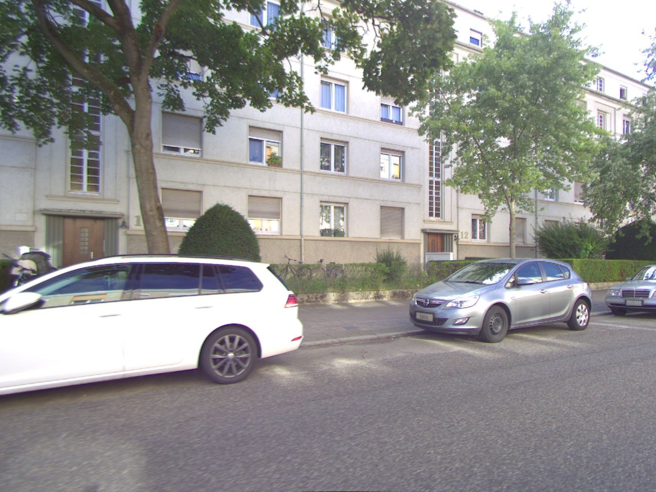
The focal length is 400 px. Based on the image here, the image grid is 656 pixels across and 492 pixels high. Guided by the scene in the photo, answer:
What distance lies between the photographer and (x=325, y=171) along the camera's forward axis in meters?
20.0

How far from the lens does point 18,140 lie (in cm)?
1455

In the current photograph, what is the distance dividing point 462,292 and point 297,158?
13743 millimetres

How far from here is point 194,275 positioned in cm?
462

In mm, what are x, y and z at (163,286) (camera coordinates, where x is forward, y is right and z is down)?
(4544, -1810, 430)

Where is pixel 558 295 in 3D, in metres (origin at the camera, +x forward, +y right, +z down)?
(8.01, 4.70, 0.97)

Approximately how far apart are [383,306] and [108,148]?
12348mm

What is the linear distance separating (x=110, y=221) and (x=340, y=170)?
410 inches

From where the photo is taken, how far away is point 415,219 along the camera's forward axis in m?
22.6

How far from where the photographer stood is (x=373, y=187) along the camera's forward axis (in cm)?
2129

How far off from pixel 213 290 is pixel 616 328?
307 inches

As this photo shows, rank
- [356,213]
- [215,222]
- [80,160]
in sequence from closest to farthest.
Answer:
[215,222] < [80,160] < [356,213]

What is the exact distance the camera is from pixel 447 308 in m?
6.95

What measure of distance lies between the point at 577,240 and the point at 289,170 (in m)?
15.8

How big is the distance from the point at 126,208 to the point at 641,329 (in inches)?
652

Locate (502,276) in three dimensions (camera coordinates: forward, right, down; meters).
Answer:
(7.43, 3.27, 0.55)

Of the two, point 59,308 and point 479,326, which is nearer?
point 59,308

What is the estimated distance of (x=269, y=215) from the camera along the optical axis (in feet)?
63.6

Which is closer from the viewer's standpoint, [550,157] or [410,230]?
[550,157]

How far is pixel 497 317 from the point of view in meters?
7.19

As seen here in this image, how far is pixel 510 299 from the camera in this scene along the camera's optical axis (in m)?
7.27

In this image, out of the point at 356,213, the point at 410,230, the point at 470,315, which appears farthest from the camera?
the point at 410,230

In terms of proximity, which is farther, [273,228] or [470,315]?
[273,228]
